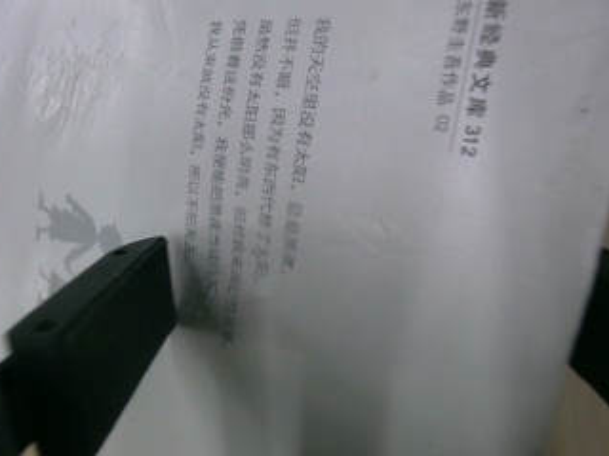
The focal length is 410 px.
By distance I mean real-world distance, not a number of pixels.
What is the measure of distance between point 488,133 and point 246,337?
0.06m

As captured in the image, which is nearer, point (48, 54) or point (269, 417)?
point (269, 417)

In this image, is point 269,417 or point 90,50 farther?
point 90,50

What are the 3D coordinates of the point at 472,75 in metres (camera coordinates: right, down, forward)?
(0.028, -0.025, 0.067)

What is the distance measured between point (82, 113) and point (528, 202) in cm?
10.3

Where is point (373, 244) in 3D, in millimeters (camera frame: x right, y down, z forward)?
(12, 3, 72)

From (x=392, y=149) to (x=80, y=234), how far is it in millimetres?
81

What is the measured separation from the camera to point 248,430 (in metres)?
0.09

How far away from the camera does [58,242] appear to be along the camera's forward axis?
110 mm

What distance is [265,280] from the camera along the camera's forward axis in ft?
0.26

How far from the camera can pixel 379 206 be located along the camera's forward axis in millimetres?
71

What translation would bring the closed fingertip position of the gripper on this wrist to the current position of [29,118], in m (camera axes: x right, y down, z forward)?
(-0.088, -0.038, 0.001)

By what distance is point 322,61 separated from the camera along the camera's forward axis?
0.253ft

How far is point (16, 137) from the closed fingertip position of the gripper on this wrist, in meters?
0.10

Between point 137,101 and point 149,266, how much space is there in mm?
42

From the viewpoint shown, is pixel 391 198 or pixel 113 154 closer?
pixel 391 198

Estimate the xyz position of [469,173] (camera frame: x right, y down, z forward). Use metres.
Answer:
(0.027, -0.009, 0.066)

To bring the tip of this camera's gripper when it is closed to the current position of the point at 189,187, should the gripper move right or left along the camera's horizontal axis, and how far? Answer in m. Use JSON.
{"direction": "left", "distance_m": 0.037}

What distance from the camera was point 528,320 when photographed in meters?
0.06

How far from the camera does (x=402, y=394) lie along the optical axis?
0.07 metres

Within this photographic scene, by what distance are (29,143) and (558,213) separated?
12.7 cm

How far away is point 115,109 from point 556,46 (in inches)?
3.62

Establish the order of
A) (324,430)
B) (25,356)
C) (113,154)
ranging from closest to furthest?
(25,356)
(324,430)
(113,154)

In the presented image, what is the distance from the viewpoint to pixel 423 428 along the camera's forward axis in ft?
0.23

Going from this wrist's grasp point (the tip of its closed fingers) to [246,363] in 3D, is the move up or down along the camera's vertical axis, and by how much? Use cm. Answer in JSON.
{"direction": "down", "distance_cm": 2.0}

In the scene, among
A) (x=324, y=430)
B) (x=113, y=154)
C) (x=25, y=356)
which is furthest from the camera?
(x=113, y=154)

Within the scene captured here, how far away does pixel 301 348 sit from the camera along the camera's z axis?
0.256 ft
